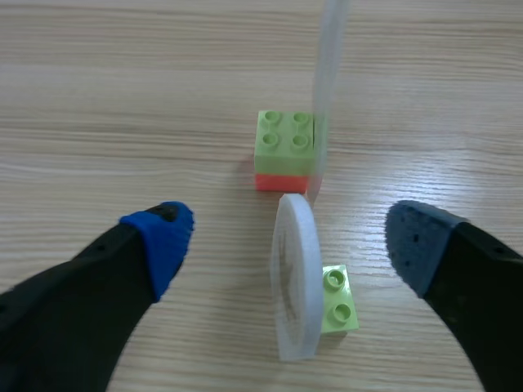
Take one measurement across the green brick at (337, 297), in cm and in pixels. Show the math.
Physical size ≈ 3.1 cm
Endpoints: (335, 265), (340, 332)
Apparent size = √((340 - 335)² + (332 - 265)²) = 67 px
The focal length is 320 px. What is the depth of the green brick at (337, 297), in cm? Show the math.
Distance = focal length × physical size / apparent size = 320 × 3.1 / 67 = 14.8 cm
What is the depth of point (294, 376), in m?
0.161
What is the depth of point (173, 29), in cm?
28.3
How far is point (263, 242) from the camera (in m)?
0.193
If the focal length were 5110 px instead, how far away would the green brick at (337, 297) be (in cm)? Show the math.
Distance = focal length × physical size / apparent size = 5110 × 3.1 / 67 = 236.4 cm
